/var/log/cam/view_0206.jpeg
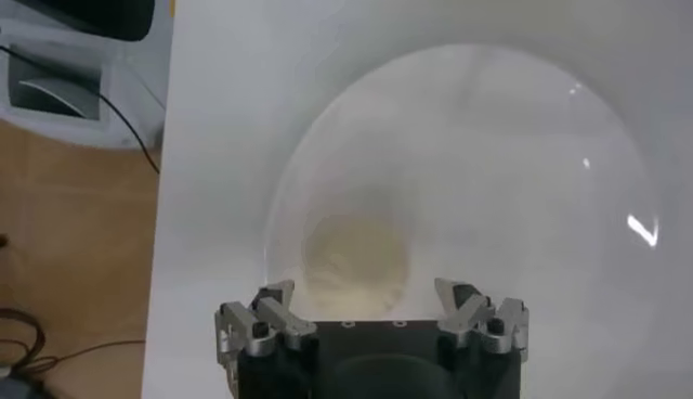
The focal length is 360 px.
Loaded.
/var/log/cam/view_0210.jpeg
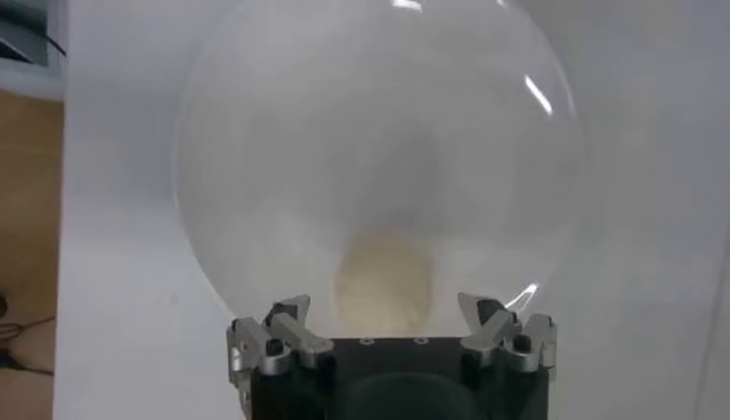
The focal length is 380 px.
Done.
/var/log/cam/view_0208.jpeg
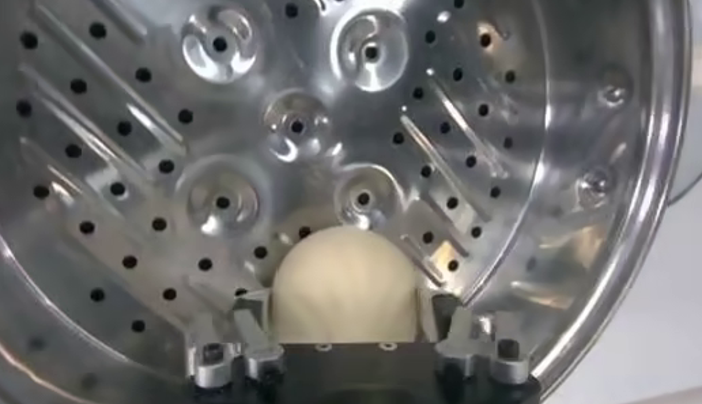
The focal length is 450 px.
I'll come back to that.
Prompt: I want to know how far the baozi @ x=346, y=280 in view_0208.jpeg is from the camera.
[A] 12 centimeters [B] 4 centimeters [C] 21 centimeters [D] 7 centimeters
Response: [C] 21 centimeters

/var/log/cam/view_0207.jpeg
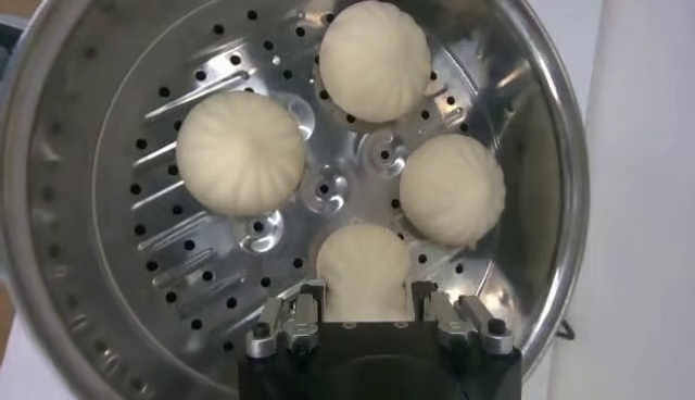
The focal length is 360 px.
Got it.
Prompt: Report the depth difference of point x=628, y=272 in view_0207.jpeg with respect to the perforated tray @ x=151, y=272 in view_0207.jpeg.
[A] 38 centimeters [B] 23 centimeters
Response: [B] 23 centimeters

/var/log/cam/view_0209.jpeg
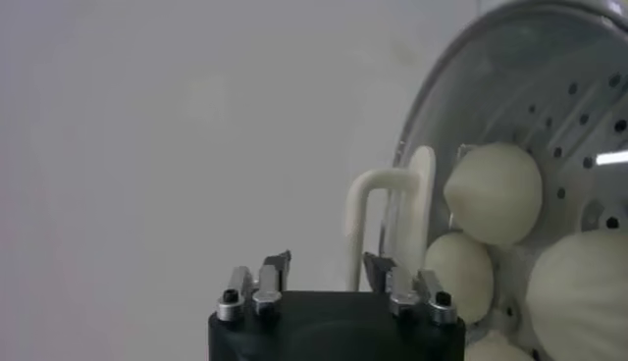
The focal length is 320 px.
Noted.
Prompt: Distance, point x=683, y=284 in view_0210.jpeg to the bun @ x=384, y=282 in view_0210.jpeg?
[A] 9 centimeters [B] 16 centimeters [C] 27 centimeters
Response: [C] 27 centimeters

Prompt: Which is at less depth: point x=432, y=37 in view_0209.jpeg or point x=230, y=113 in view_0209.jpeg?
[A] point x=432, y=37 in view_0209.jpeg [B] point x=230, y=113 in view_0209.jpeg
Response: [B] point x=230, y=113 in view_0209.jpeg

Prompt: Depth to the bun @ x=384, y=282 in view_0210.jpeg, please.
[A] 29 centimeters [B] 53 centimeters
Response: [A] 29 centimeters

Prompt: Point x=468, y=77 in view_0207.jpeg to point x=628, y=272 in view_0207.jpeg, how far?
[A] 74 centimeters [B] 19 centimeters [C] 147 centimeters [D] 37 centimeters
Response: [D] 37 centimeters

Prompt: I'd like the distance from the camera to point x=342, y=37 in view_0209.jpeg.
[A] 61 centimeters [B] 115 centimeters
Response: [A] 61 centimeters

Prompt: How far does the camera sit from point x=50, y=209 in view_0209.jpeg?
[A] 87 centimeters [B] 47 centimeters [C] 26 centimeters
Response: [B] 47 centimeters

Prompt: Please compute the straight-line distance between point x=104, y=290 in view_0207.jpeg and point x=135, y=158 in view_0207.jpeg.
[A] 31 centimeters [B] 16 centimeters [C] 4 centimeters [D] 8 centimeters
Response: [D] 8 centimeters

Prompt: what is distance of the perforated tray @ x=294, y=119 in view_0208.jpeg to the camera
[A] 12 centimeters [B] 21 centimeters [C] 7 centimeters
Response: [B] 21 centimeters

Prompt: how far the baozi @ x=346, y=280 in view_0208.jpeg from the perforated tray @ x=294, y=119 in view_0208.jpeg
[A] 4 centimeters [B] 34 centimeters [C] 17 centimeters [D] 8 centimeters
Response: [D] 8 centimeters

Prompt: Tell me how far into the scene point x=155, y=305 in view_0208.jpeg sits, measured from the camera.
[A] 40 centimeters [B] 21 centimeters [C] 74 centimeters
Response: [B] 21 centimeters

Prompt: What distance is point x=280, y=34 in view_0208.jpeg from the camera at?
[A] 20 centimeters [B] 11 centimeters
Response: [A] 20 centimeters

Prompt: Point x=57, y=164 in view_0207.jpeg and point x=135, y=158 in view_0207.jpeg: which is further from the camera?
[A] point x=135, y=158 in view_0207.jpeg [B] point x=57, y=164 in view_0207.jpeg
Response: [A] point x=135, y=158 in view_0207.jpeg

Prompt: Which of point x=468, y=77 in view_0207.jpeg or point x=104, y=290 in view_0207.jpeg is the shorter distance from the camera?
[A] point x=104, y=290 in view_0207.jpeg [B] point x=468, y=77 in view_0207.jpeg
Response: [A] point x=104, y=290 in view_0207.jpeg

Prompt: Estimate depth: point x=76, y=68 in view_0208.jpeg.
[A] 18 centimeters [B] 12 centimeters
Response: [A] 18 centimeters

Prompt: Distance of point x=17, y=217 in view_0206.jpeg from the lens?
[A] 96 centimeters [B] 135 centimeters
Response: [A] 96 centimeters

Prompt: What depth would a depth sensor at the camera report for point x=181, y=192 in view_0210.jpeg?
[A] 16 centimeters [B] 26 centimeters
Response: [B] 26 centimeters

